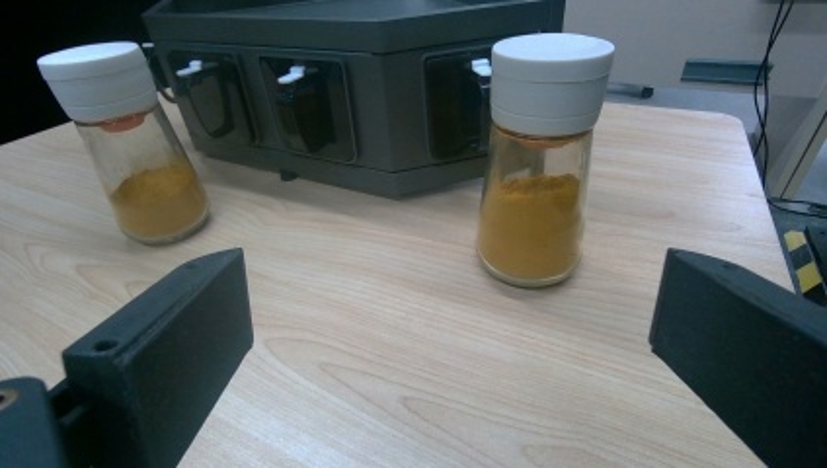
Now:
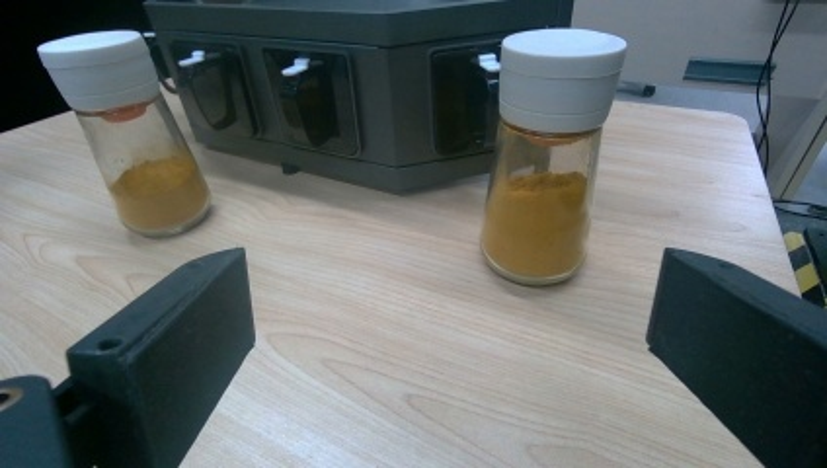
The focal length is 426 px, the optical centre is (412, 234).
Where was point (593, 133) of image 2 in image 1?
[584, 135]
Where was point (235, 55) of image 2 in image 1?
[231, 64]
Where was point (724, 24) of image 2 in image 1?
[720, 25]
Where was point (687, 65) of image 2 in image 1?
[684, 66]
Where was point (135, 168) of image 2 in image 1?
[134, 177]
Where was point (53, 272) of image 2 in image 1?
[54, 280]
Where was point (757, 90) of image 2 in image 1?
[755, 90]
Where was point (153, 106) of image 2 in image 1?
[151, 115]
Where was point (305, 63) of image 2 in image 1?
[300, 71]
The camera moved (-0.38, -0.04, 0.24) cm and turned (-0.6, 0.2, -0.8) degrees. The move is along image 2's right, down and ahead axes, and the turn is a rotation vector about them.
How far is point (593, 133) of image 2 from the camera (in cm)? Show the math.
In image 1: (584, 135)
Lens distortion: small
With the camera's turn undone = (584, 135) rotated by (0.6, -0.2, 0.8) degrees = (584, 133)
Shift in x = 584 - 593 = -9 px, too small to triangulate
Depth ≈ 22.7 cm
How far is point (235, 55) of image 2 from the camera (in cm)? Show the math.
In image 1: (231, 64)
Lens distortion: small
With the camera's turn undone = (231, 64) rotated by (0.6, -0.2, 0.8) degrees = (231, 56)
Shift in x = 231 - 235 = -4 px, too small to triangulate
Depth ≈ 37.3 cm
